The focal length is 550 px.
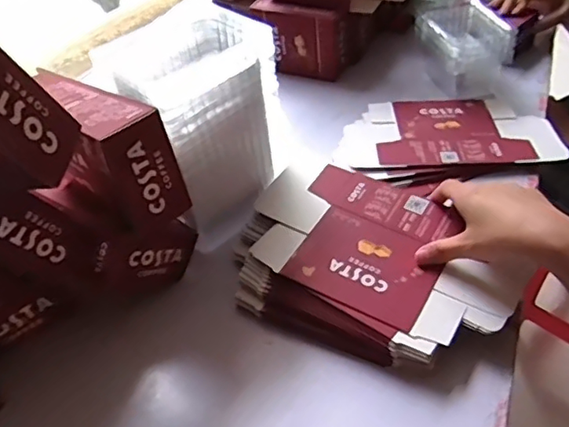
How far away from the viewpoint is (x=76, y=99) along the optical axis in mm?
442

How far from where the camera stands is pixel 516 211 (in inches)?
15.92

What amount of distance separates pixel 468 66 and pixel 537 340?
772 millimetres

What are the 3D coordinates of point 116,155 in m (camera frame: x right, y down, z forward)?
(-0.116, -0.040, 0.402)

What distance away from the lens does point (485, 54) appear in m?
0.674

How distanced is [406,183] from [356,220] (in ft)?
0.395

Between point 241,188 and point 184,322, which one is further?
point 241,188

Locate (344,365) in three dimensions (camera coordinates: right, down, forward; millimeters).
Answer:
(48, 121, 436)

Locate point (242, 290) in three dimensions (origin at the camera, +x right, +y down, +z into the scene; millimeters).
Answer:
(-36, 67, 489)

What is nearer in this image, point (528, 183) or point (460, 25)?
point (528, 183)

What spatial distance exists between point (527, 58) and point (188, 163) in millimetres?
620

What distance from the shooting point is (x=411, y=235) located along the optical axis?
481 mm

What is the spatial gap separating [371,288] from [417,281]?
38 millimetres

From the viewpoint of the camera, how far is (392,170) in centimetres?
59.6

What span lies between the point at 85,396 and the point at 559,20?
2.582 feet

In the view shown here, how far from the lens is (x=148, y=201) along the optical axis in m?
0.436

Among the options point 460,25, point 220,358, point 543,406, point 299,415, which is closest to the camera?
point 299,415

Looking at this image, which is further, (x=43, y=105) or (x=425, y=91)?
(x=425, y=91)

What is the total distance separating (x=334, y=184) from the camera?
0.526 m

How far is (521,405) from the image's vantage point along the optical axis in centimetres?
111.7

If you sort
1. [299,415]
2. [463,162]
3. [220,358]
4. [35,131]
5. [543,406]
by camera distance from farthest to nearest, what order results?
[543,406] → [463,162] → [220,358] → [299,415] → [35,131]

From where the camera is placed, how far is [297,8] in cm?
75.0

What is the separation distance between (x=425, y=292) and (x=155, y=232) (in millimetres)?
226
